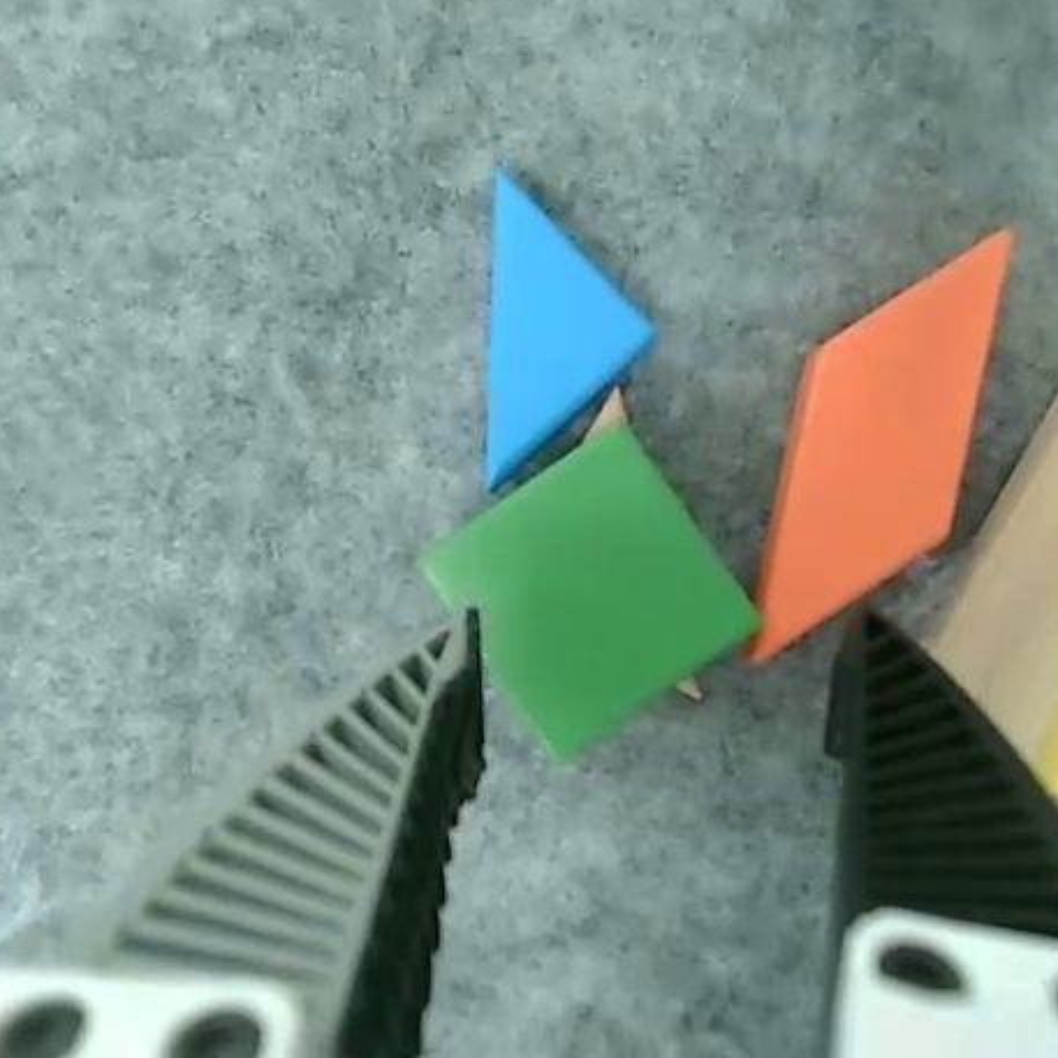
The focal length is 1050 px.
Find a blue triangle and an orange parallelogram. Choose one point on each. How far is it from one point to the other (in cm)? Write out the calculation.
Blue triangle: at (552, 325), depth ≈ 13.9 cm
Orange parallelogram: at (887, 438), depth ≈ 14.2 cm
Difference across the image ≈ 4.8 cm
Depth difference = 14.2 − 13.9 = 0.3 cm
Straight-line distance = √(difference across the image² + depth difference²) = √(4.8² + 0.3²) = 4.8 cm
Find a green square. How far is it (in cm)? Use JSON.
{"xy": [589, 589], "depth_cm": 13.3}
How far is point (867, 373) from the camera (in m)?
0.141
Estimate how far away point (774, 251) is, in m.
0.149
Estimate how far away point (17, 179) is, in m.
0.144
